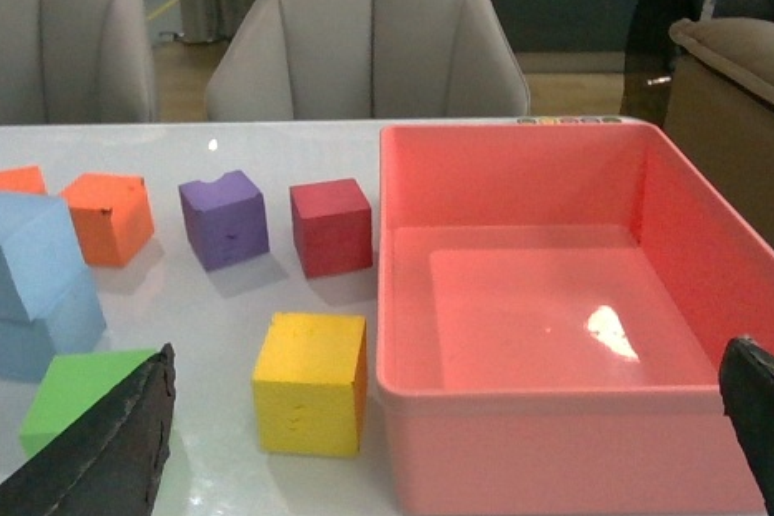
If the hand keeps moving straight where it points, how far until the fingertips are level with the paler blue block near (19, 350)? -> Along the gripper's pointing direction, the paler blue block near (19, 350) lies ahead of the fingertips by 10.4 in.
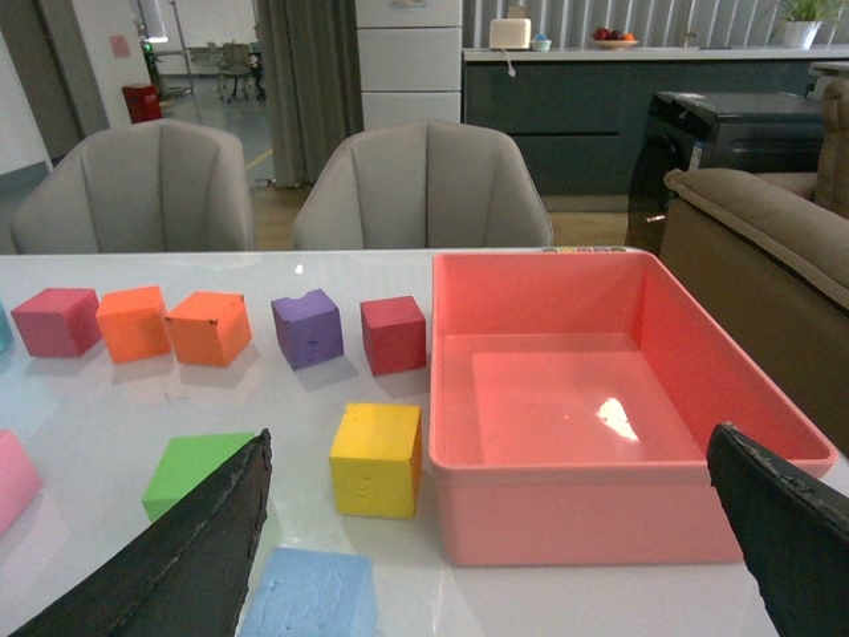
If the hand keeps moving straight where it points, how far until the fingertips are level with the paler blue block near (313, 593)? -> Along the gripper's pointing direction, the paler blue block near (313, 593) lies ahead of the fingertips by 3.9 in.
